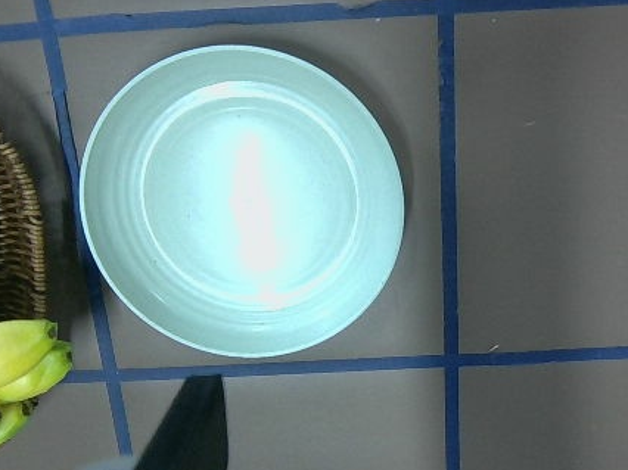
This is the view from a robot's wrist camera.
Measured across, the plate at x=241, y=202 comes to 19.4cm.
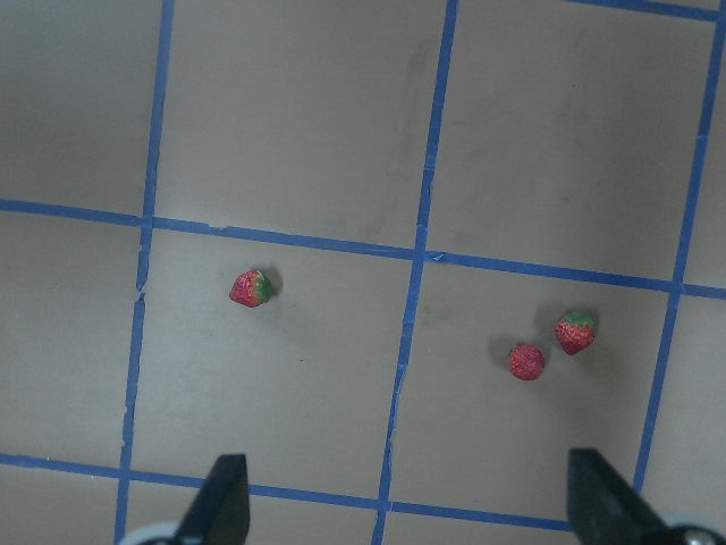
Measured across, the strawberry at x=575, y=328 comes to 3.4cm.
